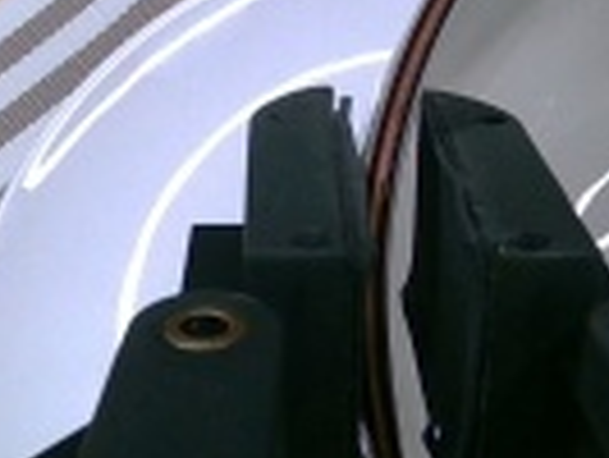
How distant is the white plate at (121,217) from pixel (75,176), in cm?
~1.6cm.
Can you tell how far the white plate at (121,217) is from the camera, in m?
~0.230m.
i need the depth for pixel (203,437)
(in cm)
~5.8cm.
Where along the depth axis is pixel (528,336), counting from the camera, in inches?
~2.7in.
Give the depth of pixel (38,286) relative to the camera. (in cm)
~22.1cm.
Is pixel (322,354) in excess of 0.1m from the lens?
No.
